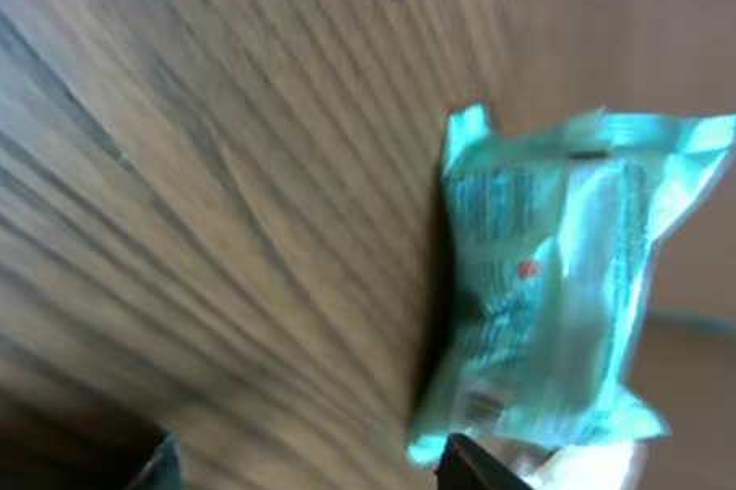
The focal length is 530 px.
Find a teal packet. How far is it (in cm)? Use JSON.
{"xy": [553, 271], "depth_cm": 15.4}
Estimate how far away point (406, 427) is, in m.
0.21
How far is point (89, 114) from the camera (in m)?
0.07
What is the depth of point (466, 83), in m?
0.18
